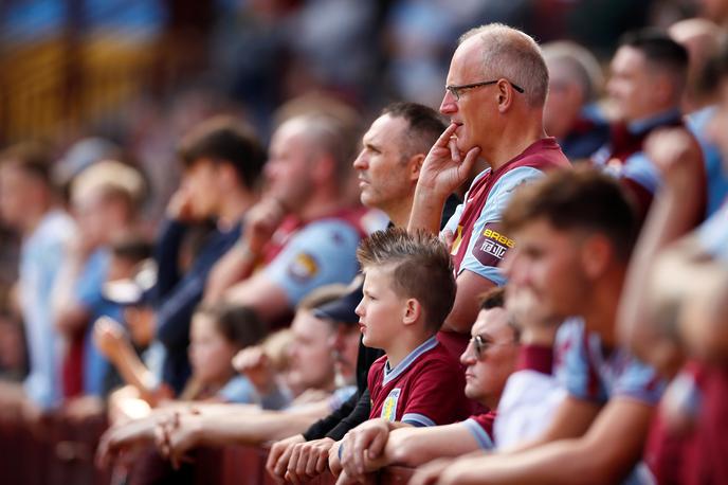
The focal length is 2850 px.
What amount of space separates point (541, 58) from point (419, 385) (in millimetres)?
1606

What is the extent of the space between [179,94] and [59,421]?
46.4ft

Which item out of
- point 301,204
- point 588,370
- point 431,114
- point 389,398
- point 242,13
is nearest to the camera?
point 588,370

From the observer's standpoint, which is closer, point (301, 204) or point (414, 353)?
point (414, 353)

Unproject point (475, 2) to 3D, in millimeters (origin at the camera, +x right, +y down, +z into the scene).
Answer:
(989, -2123, 25266)

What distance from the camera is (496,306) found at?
8125 mm

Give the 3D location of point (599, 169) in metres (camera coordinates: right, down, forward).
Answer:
(0.59, -0.18, 7.09)

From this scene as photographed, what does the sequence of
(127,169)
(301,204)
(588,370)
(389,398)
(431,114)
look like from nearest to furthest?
(588,370), (389,398), (431,114), (301,204), (127,169)

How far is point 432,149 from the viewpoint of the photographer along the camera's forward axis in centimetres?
963

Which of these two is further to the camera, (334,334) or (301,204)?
(301,204)

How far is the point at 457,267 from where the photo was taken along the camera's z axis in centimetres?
930

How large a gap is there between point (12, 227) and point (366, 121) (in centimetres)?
393

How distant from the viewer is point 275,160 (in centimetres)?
1438

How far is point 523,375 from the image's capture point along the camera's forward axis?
6969 millimetres

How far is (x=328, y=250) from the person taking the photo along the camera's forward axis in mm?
13672

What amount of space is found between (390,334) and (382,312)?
73mm

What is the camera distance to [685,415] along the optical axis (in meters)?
5.90

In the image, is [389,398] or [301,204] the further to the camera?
[301,204]

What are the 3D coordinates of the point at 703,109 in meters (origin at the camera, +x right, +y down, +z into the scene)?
(1.36, -0.53, 11.45)

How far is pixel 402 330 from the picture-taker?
28.9 feet

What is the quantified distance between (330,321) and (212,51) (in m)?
20.0

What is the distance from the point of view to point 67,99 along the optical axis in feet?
105

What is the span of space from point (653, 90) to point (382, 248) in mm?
3348
